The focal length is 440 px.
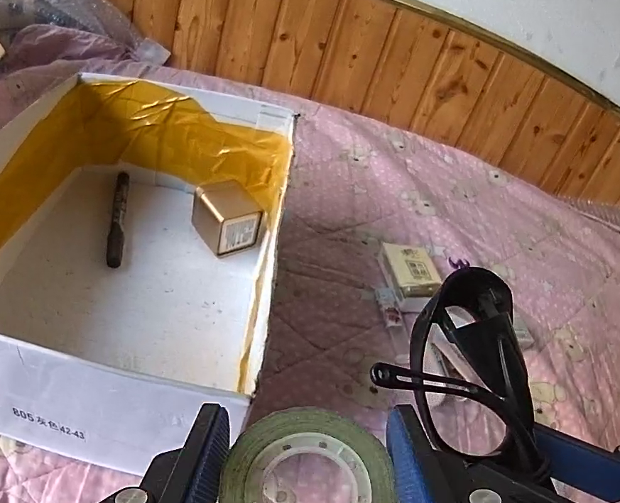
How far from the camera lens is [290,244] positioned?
43.9 cm

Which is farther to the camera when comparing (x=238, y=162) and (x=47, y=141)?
(x=238, y=162)

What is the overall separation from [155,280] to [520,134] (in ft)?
2.19

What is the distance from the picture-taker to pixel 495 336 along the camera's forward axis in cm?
13.3

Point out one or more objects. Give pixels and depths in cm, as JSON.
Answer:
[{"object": "white cardboard box", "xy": [55, 400], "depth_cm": 17.8}, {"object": "pink bear-print quilt", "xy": [594, 272], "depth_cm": 59.6}, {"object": "dark marker", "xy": [116, 219], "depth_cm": 37.8}, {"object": "gold cube box", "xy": [226, 220], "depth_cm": 37.1}]

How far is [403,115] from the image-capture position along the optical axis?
0.74m

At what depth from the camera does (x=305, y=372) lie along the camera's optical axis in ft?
1.08

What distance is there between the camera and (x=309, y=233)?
0.46 meters

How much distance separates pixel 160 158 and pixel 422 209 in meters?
0.32

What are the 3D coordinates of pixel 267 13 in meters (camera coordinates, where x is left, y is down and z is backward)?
(0.069, -0.406, -0.664)

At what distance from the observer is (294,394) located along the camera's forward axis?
31.1 cm

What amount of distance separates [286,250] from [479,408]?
234mm

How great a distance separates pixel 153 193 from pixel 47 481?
30.8 cm

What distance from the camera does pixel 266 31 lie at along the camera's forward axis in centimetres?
68.6

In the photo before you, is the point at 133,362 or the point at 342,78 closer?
the point at 133,362

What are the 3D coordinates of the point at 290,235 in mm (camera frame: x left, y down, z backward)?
(20, -16, -450)

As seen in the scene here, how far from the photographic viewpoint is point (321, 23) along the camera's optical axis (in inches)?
26.10
